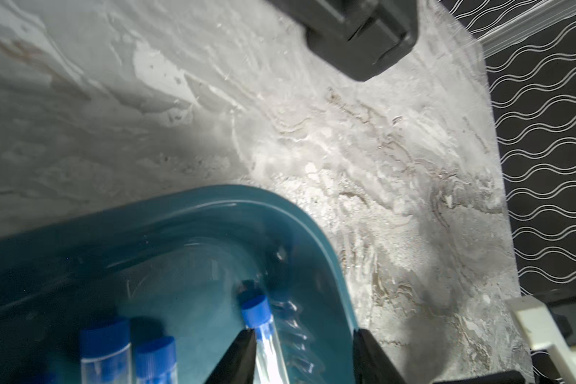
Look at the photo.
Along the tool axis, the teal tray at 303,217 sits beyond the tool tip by 23 millimeters.
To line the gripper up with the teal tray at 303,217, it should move 1 millimeter left and 41 millimeters up.
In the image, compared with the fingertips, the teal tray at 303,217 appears higher.
